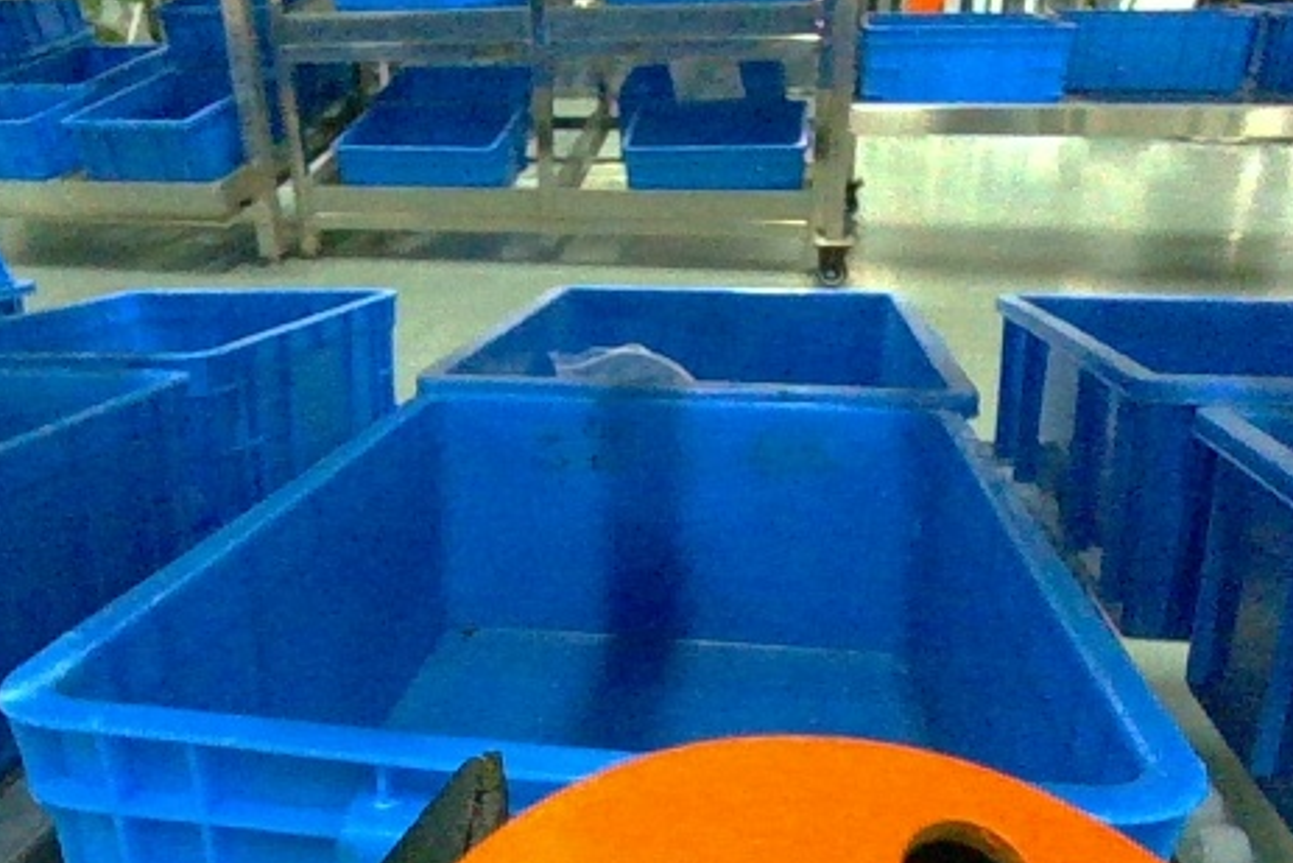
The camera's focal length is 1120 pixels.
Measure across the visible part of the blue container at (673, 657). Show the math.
Real size ≈ 35.9 cm
Edges: (56, 830), (1051, 553)
Size in pixels = √((1051 − 56)² + (830 − 553)²) = 1033 px
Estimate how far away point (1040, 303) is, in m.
1.066
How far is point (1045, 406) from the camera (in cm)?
94.1
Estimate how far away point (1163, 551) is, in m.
0.691
